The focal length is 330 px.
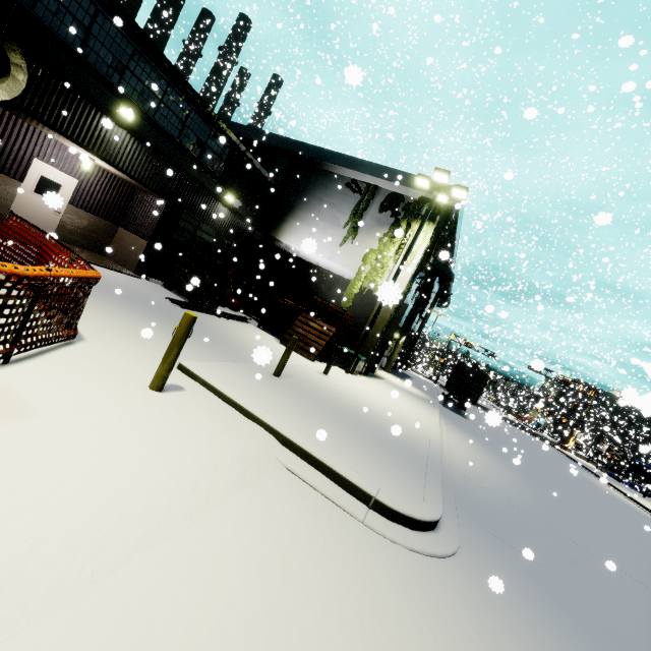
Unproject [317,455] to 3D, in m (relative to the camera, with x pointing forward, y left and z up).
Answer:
(5.20, 0.12, -2.07)

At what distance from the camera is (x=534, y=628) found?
4.10 m

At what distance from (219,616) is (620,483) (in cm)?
4639

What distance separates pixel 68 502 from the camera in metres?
2.56

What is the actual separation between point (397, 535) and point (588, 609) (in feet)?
12.2

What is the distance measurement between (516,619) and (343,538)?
244 centimetres

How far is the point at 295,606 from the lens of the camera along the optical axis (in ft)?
9.13

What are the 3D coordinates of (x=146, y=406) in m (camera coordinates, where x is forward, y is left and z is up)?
(4.46, 2.44, -1.11)

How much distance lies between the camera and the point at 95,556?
2350mm

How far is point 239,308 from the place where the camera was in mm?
18875

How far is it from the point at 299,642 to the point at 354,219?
60.7 feet

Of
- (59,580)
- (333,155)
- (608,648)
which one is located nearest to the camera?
(59,580)

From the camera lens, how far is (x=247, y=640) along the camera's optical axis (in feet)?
7.71

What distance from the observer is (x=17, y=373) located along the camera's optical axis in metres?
3.81

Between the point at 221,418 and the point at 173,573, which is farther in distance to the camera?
the point at 221,418

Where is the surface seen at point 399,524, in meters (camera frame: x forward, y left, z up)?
(4.78, -1.08, -2.92)

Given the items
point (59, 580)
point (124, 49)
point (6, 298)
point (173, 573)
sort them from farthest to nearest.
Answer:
point (124, 49) > point (6, 298) > point (173, 573) > point (59, 580)

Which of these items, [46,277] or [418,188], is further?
[418,188]

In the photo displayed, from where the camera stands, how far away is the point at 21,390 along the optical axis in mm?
3576

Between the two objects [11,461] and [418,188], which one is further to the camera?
[418,188]

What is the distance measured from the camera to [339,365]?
16.0 metres

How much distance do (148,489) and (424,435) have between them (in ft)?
29.8

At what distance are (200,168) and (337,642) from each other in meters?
16.4
